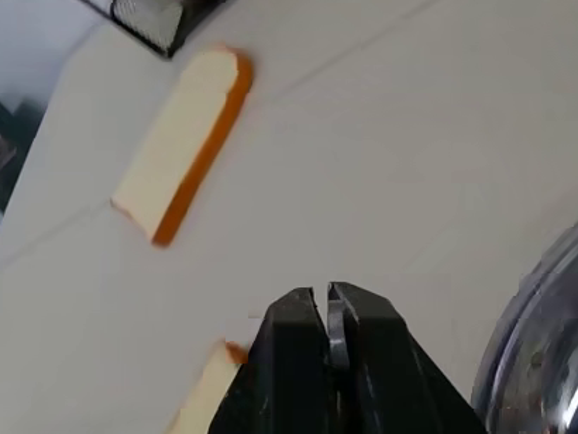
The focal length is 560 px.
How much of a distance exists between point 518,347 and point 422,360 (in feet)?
0.250

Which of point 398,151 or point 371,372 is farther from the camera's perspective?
point 398,151

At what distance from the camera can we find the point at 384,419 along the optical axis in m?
0.065

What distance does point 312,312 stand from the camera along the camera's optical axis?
7.7 centimetres

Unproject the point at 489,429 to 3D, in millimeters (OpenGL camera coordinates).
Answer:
(49, -52, -134)

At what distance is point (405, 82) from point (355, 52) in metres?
0.049

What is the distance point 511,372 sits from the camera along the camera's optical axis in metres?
0.138

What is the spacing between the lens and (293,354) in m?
0.068

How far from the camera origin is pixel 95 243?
0.439 meters

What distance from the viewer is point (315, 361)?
67 millimetres

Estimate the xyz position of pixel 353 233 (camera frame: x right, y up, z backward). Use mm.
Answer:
(26, -7, -231)

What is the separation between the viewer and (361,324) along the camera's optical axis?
7.8 cm

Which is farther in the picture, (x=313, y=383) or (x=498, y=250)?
(x=498, y=250)

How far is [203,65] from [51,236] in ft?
0.854

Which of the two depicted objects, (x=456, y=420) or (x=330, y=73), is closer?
(x=456, y=420)

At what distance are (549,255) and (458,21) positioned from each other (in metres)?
0.125

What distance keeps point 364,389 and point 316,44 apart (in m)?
0.280

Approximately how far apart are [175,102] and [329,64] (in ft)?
0.487

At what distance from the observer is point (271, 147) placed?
308 mm

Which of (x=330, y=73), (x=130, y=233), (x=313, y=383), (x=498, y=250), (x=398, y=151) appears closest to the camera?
(x=313, y=383)

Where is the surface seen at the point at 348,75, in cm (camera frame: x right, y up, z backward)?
(3.0, 7.0, -28.6)

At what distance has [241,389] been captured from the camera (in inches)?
2.78

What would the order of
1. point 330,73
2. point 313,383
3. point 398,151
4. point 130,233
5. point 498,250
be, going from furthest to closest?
point 130,233 → point 330,73 → point 398,151 → point 498,250 → point 313,383
